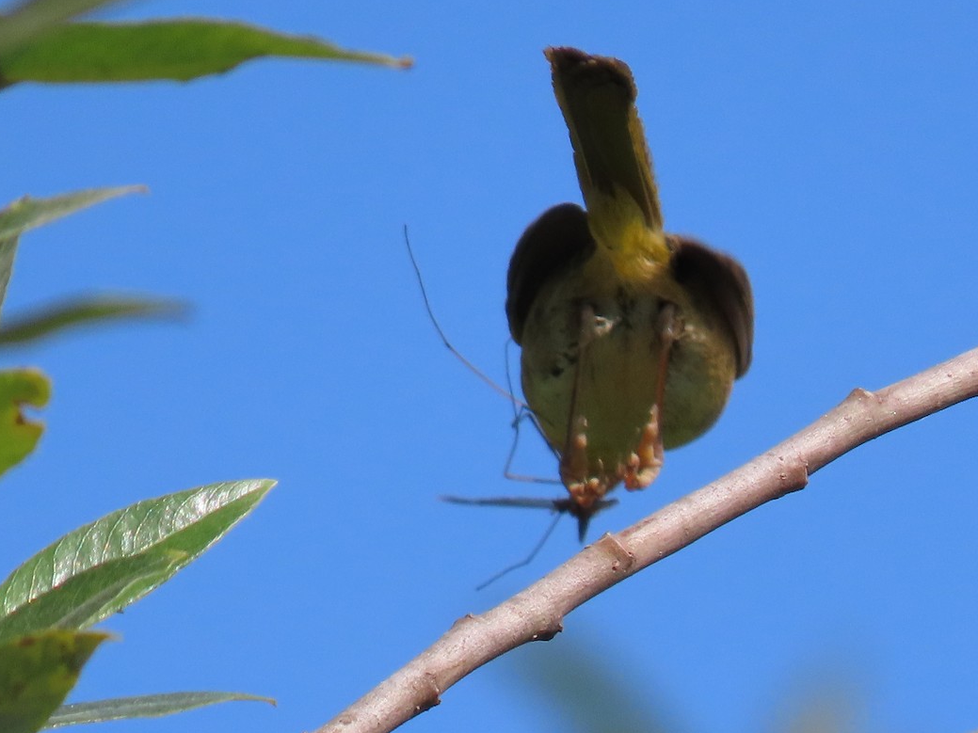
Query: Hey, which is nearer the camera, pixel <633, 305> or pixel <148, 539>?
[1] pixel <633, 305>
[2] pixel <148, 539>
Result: 2
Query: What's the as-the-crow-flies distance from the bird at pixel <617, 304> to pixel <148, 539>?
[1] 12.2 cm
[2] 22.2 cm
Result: 2
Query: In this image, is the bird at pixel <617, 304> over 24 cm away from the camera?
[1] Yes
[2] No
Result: 1
